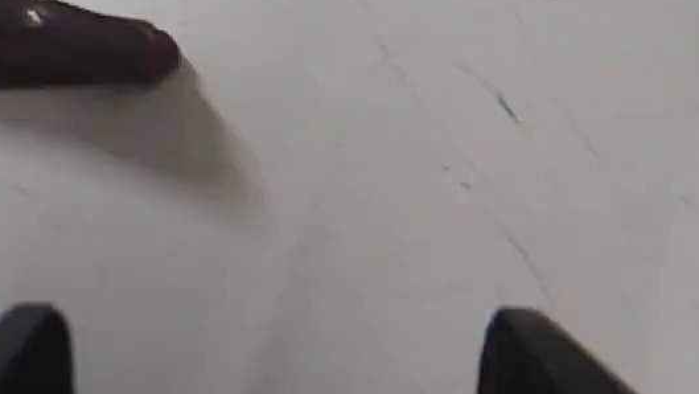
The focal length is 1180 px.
Tell me how far into the scene the spot at <393, 238> sits, measured from the camera. Report lengths in meters. Answer: 0.255
i need the depth for the spot at <288, 324>
Report lengths in meters. Answer: 0.251
How far is the spot at <683, 218> from where the picture was taken? Report lengths in meters. Answer: 0.254
Camera distance of the spot at <9, 111>? Report lengths in meters. Answer: 0.264
